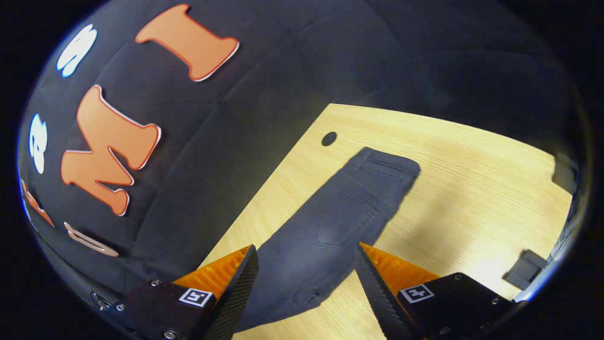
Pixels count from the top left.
Is point (x=260, y=212) or is point (x=447, y=225) the farther one from the camera?
A) point (x=260, y=212)
B) point (x=447, y=225)

A

the depth at point (x=272, y=177)?
A) 41.0 in
B) 26.2 in

B

Has point (x=402, y=146) got more than 18 in of space between it and the camera?
A) No
B) Yes

A

What's the camera's distance to point (x=196, y=163)?
A) 19.7 in
B) 9.1 in

A

